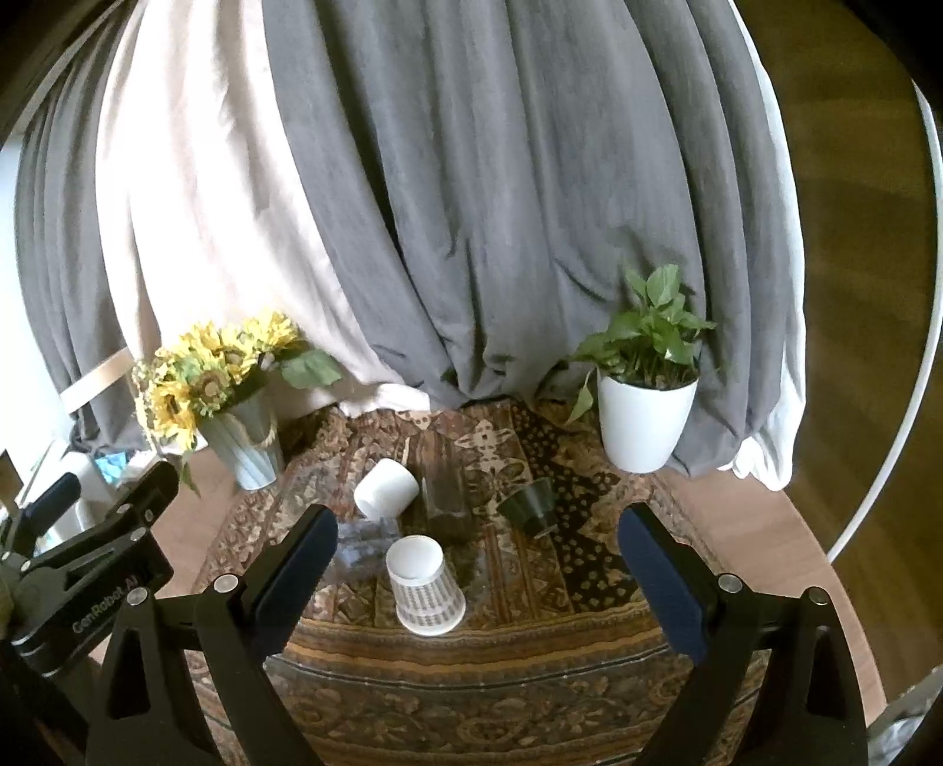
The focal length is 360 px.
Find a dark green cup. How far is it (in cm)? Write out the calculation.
Location: (530, 503)
Edge pixels: (508, 520), (555, 501)
Span in pixels = √((555 − 508)² + (520 − 501)²) = 51 px
Real span ≈ 5.9 cm
Depth = focal length × real span ÷ span in pixels = 360 × 5.9 ÷ 51 = 41.6 cm
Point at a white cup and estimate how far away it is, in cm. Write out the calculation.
Location: (386, 487)
Edge pixels: (366, 475), (404, 510)
Span in pixels = √((404 − 366)² + (510 − 475)²) = 52 px
Real span ≈ 6.6 cm
Depth = focal length × real span ÷ span in pixels = 360 × 6.6 ÷ 52 = 45.7 cm
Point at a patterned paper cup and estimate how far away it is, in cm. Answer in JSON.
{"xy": [425, 589], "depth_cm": 28.4}
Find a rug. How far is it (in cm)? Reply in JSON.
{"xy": [530, 659], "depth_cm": 27.9}
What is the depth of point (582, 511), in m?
0.44
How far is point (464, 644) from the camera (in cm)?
30.0
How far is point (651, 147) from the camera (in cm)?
30.6
